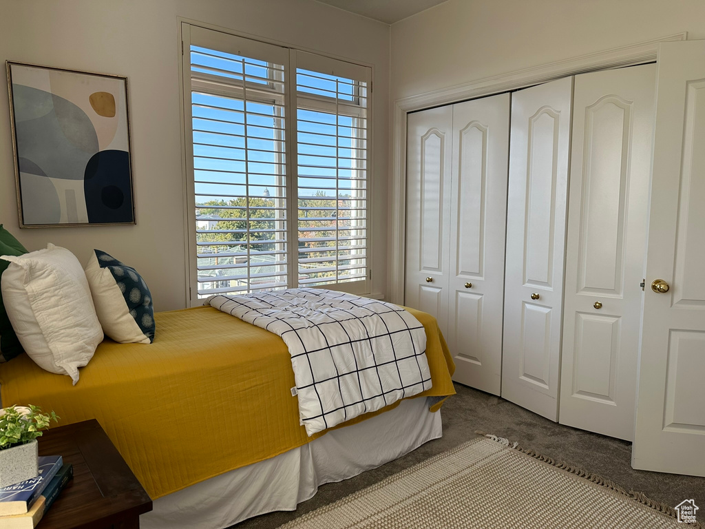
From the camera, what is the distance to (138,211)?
105 inches

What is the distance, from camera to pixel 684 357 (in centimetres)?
222

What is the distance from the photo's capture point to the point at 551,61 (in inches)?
109

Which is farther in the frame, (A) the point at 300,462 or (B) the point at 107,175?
(B) the point at 107,175

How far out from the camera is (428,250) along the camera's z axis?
11.7 feet

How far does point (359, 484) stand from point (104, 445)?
1.24 meters

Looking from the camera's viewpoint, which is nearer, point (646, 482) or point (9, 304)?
point (9, 304)

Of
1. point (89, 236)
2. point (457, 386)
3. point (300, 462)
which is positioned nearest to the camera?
point (300, 462)

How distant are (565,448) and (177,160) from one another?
8.49ft

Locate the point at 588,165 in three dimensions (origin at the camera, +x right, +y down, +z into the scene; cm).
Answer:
(126, -53, 265)

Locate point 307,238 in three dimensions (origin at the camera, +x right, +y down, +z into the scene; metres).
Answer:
(-0.30, -0.17, 3.32)

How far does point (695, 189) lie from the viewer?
2143 mm

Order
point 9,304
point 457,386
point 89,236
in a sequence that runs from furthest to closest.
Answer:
point 457,386
point 89,236
point 9,304

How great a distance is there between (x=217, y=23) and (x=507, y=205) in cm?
202

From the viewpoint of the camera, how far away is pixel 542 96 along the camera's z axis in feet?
9.29

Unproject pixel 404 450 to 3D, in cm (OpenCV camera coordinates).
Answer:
(26, 92, 244)

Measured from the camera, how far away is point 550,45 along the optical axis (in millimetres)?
2768

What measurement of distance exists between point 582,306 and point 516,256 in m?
0.49

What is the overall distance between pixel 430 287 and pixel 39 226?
2.42m

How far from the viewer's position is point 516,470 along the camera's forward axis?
2.32m

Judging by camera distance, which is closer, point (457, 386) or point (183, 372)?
point (183, 372)

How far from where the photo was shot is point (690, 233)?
2.16 metres

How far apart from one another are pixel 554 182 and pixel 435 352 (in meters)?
1.20
